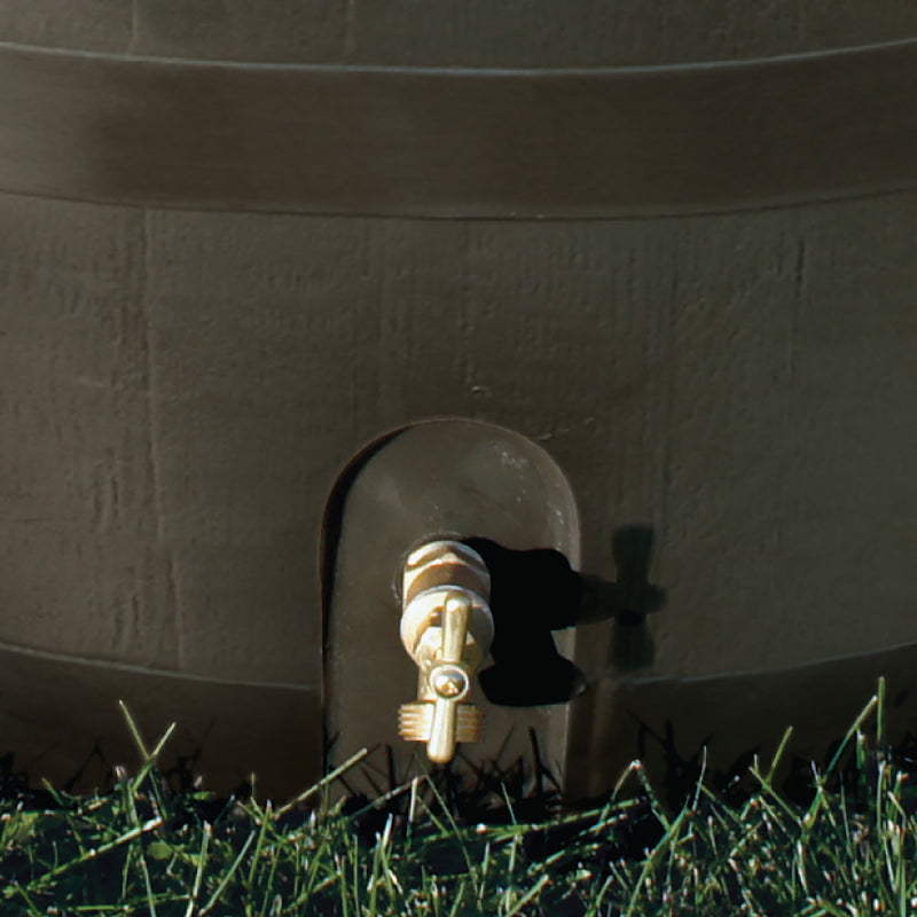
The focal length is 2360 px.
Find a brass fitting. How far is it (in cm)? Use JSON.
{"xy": [444, 643], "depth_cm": 82.4}
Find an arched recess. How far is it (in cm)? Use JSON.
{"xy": [376, 553], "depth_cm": 86.7}
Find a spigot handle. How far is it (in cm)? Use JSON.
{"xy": [448, 679], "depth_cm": 81.8}
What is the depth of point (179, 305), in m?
0.82
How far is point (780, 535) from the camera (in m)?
0.86
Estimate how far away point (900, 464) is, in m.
0.86
